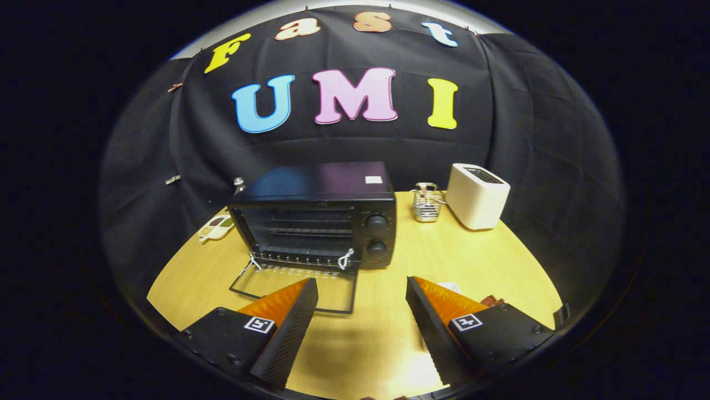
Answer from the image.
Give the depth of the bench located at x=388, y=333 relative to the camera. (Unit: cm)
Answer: Maybe 22.7 centimeters.
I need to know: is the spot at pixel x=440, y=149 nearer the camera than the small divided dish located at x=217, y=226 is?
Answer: No.
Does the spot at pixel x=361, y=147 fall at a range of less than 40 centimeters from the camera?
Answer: No.
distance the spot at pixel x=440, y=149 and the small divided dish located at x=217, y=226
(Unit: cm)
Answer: Roughly 101.4 centimeters.
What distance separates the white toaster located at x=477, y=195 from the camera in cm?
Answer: The white toaster located at x=477, y=195 sits about 37.6 centimeters away.
